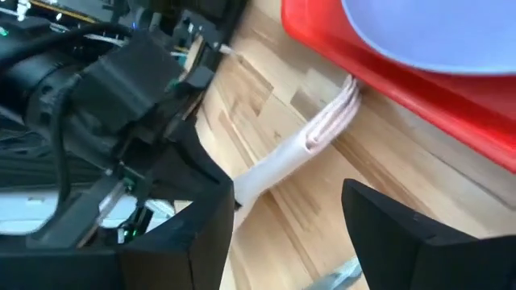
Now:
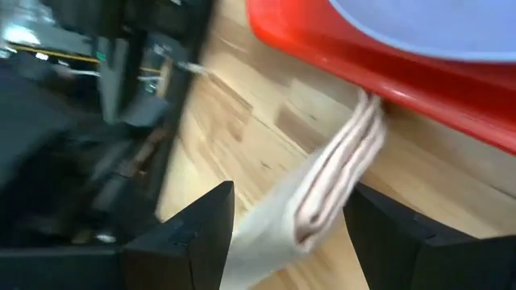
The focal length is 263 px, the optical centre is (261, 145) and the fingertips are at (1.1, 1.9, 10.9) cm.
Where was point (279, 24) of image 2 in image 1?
[305, 23]
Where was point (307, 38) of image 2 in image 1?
[326, 38]
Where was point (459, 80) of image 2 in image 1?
[425, 83]
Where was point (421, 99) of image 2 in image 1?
[402, 94]
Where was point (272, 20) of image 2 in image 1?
[300, 19]
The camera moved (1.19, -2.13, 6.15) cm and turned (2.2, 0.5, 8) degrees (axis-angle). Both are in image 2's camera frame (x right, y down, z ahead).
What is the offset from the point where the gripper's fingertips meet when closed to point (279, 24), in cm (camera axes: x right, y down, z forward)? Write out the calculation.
In image 1: (305, 23)
Lens distortion: small
Corrected for the turn = (305, 23) rotated by (-2.2, -0.5, -8) degrees = (286, 31)
Disparity in x = 286 - 279 = 7 px, too small to triangulate
Depth by eye ~ 23.0 cm
Right of the camera = (x - centre x) * depth / focal length = (279 - 261) * 23.0 / 263 = 1.6 cm
Down from the camera = (y - centre y) * depth / focal length = (24 - 145) * 23.0 / 263 = -10.6 cm
Offset = (right, down, depth) - fingertips = (1.6, -10.6, 23.0) - (1.1, 1.9, 10.9) = (0.5, -12.5, 12.1) cm
Between the fingers? no
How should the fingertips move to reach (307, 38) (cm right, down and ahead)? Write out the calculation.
In image 1: (326, 38)
Lens distortion: small
Corrected for the turn = (326, 38) rotated by (-2.2, -0.5, -8) degrees = (308, 42)
Disparity in y = 42 - 38 = 4 px, too small to triangulate
Depth by eye ~ 20.2 cm
Right of the camera ~ 3.5 cm
Down from the camera ~ -8.4 cm
Offset = (right, down, depth) - fingertips = (3.5, -8.4, 20.2) - (1.1, 1.9, 10.9) = (2.4, -10.3, 9.3) cm
Between the fingers? no
